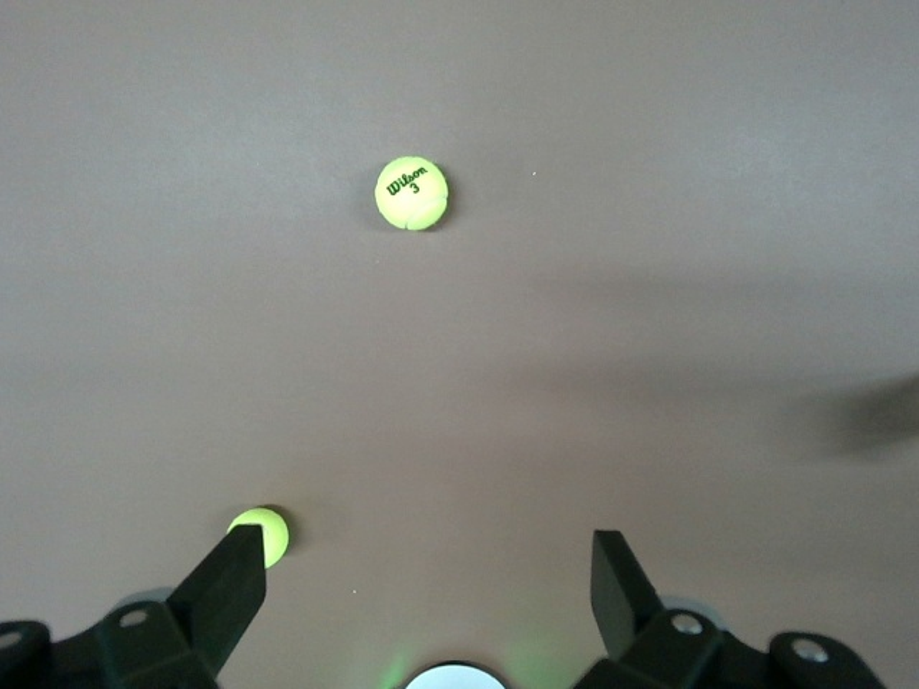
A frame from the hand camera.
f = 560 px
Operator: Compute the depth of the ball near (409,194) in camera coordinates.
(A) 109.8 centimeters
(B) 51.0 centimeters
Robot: (B) 51.0 centimeters
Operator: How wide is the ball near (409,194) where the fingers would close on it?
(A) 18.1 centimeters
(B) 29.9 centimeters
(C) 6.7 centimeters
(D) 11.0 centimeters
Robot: (C) 6.7 centimeters
